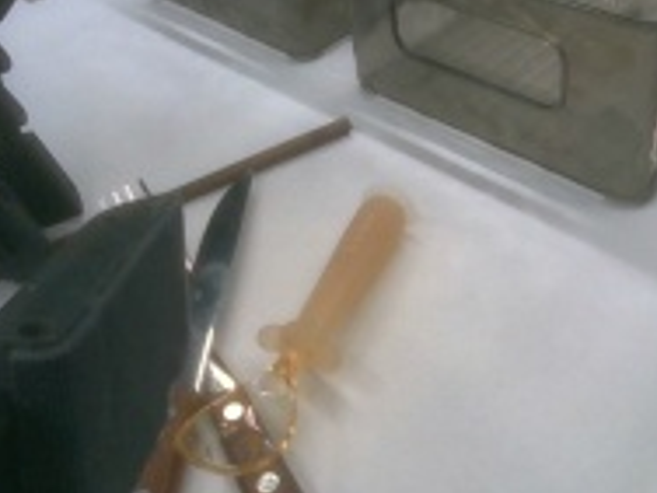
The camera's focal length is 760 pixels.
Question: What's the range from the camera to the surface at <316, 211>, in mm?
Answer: 304 mm

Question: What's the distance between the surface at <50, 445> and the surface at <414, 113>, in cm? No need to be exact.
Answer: 29 cm

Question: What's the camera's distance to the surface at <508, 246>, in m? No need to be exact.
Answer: 0.28 m

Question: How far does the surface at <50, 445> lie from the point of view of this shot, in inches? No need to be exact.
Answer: 3 in

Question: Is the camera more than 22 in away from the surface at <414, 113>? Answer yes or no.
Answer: No

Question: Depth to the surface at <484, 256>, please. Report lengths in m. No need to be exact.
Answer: 0.27 m

